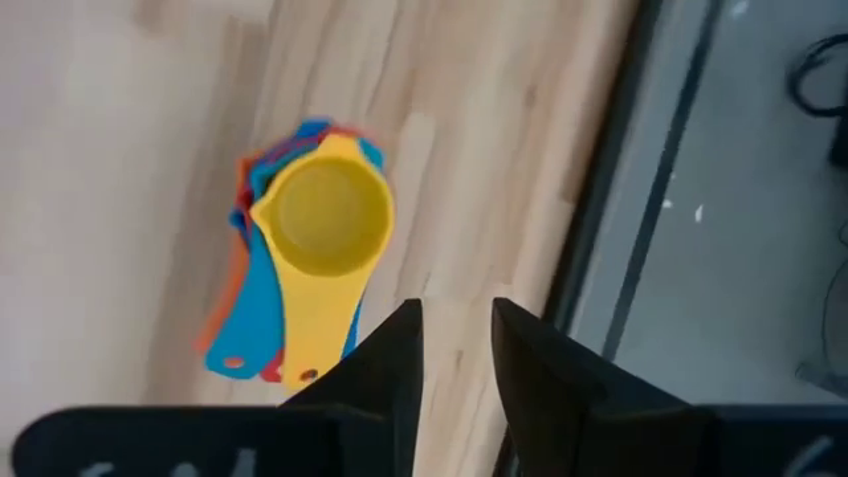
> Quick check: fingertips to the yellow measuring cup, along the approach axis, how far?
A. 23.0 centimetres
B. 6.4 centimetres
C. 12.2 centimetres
C. 12.2 centimetres
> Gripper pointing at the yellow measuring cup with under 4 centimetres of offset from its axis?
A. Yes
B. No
B. No
